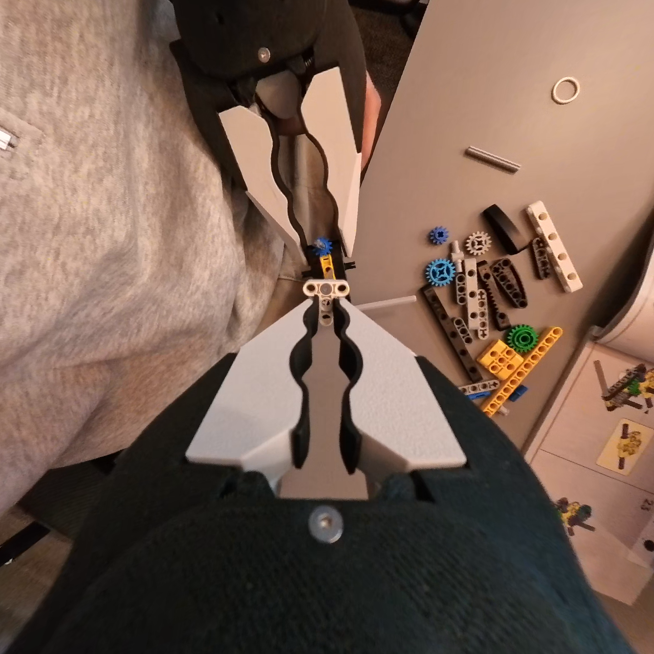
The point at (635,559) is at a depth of 23 cm.
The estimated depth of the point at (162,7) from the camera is 17 cm.
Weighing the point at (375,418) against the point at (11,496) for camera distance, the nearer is the point at (375,418).
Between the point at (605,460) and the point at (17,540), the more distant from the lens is the point at (17,540).
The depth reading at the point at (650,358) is 20 cm.
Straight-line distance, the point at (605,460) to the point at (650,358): 9 cm.
